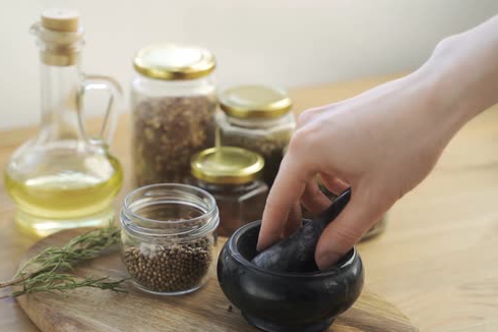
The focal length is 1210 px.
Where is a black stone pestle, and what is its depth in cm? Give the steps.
Pixel: (301, 242)
Edge pixels: (268, 269), (350, 199)
Size in pixels = √((350 − 268)² + (269 − 199)²) = 108 px
True size ≈ 8.1 cm
Depth = focal length × true size / size in pixels = 1210 × 8.1 / 108 = 90.8 cm
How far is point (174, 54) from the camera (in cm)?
112.0
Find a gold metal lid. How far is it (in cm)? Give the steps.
Pixel: (174, 62)
Edge pixels: (133, 61), (214, 62)
Size in pixels = √((214 − 133)² + (62 − 61)²) = 81 px
True size ≈ 7.4 cm
Depth = focal length × true size / size in pixels = 1210 × 7.4 / 81 = 110.5 cm
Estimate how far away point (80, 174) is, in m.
1.074
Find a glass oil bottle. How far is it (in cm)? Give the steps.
Pixel: (63, 142)
Edge pixels: (61, 229), (67, 11)
Size in pixels = √((67 − 61)² + (229 − 11)²) = 218 px
True size ≈ 19.3 cm
Depth = focal length × true size / size in pixels = 1210 × 19.3 / 218 = 107.1 cm
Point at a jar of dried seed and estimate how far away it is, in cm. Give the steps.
Pixel: (171, 111)
Edge pixels: (161, 182), (181, 46)
Size in pixels = √((181 − 161)² + (182 − 46)²) = 137 px
True size ≈ 12.6 cm
Depth = focal length × true size / size in pixels = 1210 × 12.6 / 137 = 111.3 cm
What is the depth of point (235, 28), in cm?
140.5
